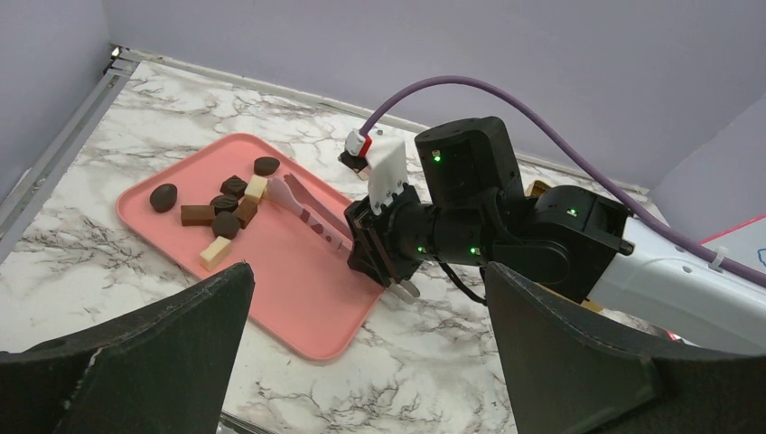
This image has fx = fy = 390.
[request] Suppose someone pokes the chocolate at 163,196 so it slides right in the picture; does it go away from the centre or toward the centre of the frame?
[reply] toward the centre
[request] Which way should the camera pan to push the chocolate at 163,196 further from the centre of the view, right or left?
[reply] right
